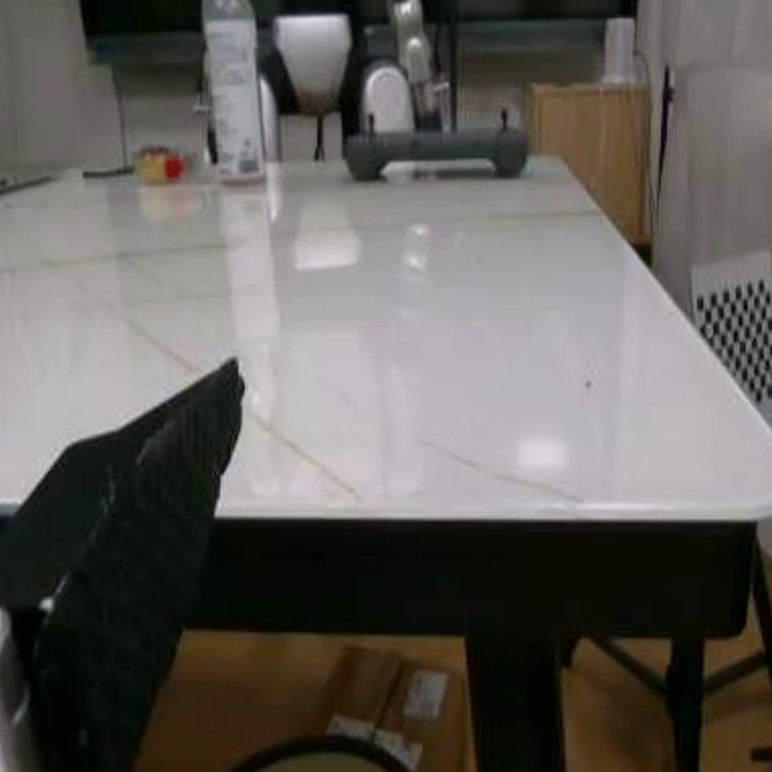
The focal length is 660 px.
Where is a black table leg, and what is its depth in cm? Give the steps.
Position in the image: (516, 692)
Edge pixels: (476, 730), (561, 725)
Apparent size = sqrt((561 - 476)^2 + (730 - 725)^2) = 85 px
Physical size ≈ 4.2 cm
Depth = focal length * physical size / apparent size = 660 * 4.2 / 85 = 32.6 cm
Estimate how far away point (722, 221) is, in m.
1.684
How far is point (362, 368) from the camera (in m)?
0.301
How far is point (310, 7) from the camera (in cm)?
108.0
